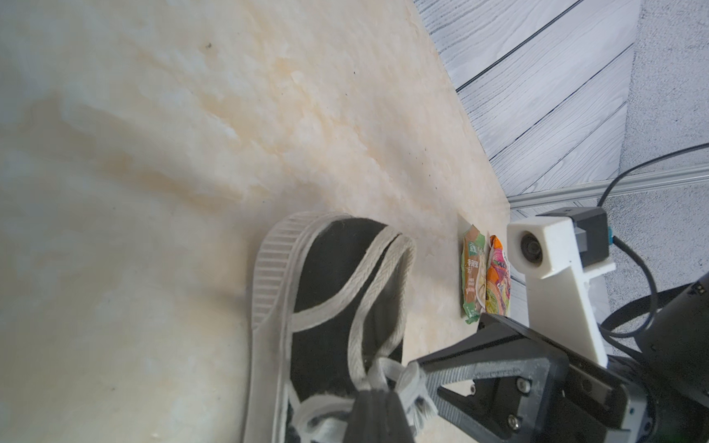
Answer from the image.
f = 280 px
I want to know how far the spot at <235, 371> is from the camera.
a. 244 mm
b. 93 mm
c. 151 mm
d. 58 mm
c

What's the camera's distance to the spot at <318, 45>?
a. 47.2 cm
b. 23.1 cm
b

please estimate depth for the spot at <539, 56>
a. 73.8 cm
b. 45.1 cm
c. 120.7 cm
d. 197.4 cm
b

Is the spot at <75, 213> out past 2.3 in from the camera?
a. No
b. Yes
b

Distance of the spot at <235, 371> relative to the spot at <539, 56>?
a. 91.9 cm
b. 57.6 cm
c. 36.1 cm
b

